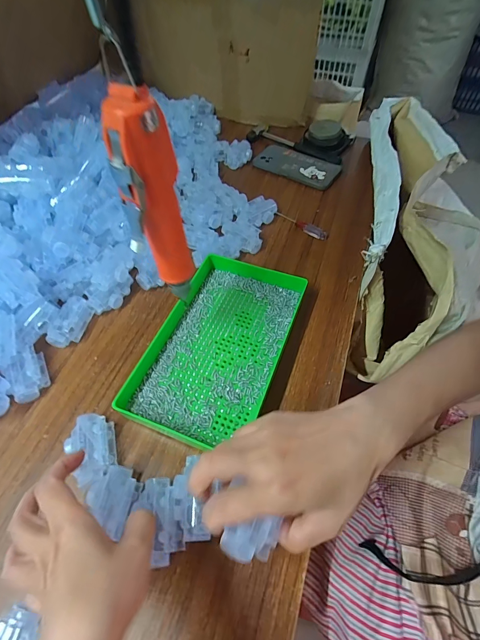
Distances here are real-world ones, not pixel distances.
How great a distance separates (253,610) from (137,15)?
37.59 inches

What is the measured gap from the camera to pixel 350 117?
0.80 meters

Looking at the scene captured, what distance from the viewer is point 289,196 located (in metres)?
0.61

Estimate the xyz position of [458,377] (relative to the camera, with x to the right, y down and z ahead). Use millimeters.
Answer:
(195, 51, 289)

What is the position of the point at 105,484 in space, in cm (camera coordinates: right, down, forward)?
(-13.1, 16.1, 31.6)

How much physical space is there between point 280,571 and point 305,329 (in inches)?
10.27

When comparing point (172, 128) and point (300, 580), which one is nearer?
point (300, 580)

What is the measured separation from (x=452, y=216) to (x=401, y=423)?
63.5cm

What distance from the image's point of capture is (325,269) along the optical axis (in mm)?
496

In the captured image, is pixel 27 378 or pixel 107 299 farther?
pixel 107 299

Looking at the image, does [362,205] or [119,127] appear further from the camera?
[362,205]

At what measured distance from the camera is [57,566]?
0.20m

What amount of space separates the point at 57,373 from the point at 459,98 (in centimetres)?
225.8

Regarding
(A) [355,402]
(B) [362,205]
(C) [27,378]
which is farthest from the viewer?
(B) [362,205]

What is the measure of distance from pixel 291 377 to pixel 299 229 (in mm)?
264

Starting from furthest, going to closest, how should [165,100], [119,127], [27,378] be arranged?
[165,100] > [27,378] > [119,127]

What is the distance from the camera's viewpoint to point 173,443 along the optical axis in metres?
0.35

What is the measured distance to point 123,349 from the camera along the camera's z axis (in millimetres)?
423

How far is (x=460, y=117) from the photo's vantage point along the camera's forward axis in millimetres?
1772

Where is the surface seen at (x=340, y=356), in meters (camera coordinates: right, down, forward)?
(0.127, 0.045, 0.407)

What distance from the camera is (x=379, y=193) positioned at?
507 mm

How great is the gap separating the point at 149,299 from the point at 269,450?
307mm

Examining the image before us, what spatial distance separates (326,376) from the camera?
0.39 m
